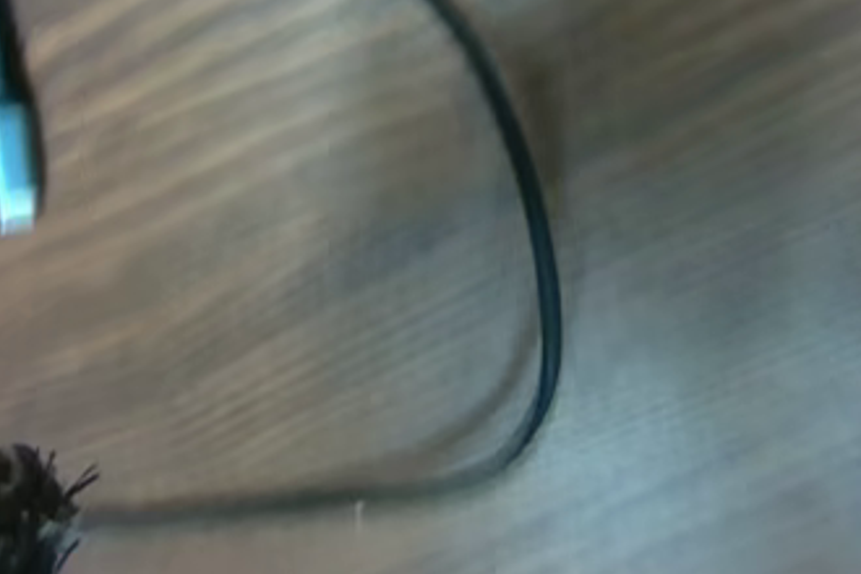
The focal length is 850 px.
the silver-tipped plug @ (11, 144) forward distance from tips along the gripper's axis	104mm
end effector lateral offset to the silver-tipped plug @ (11, 144)	Left: 108mm
